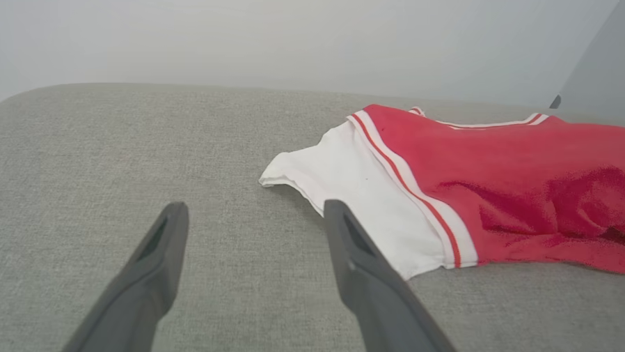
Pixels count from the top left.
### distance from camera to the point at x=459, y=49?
Roughly 25.2 inches.

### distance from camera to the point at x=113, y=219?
Roughly 8.8 inches.

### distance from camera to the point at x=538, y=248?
Roughly 9.6 inches.

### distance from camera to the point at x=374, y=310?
Roughly 2.9 inches.

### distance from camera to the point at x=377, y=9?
Roughly 22.4 inches.

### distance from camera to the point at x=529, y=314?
Roughly 8.5 inches.

